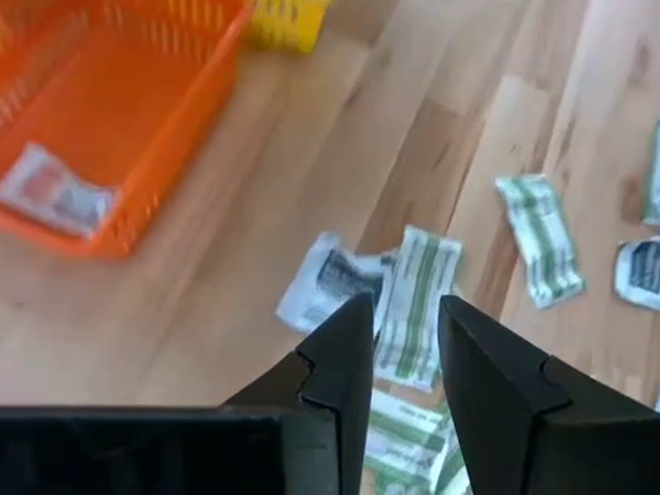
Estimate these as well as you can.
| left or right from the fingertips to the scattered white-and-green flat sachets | Right. |
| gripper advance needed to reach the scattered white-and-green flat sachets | 16.0 centimeters. |
